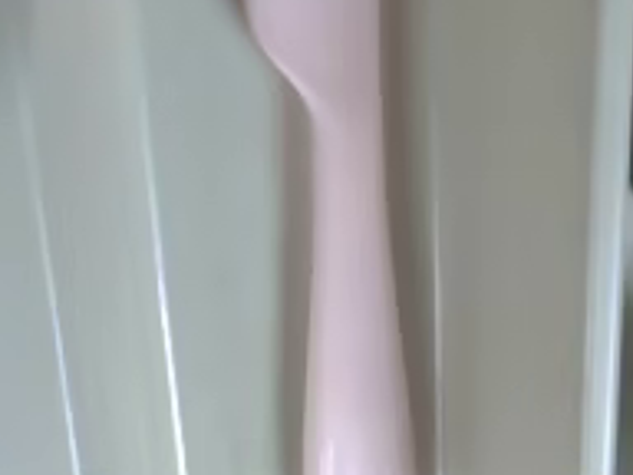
Given pixel (41, 315) and pixel (367, 173), return the one farther from the camera. Answer: pixel (367, 173)
distance from pixel (393, 291) to pixel (308, 84) (mm)? Answer: 43
If I drew a straight line from pixel (367, 173) to pixel (146, 308), how long would it be (mm)? Answer: 48
Please tell me the depth of pixel (308, 84) as seen from the camera. (Unit: mm) Answer: 187
